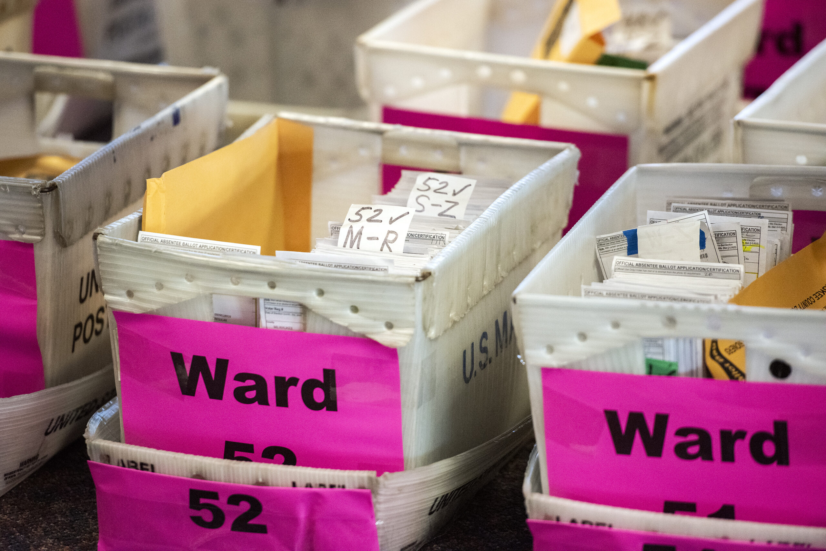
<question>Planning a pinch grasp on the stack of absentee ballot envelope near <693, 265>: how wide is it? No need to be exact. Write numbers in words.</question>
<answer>Eighteen centimetres.</answer>
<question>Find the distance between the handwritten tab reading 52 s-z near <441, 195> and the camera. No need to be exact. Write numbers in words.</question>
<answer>One hundred twenty-three centimetres.</answer>
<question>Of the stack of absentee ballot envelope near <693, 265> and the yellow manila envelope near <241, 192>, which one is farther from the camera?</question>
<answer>The yellow manila envelope.</answer>
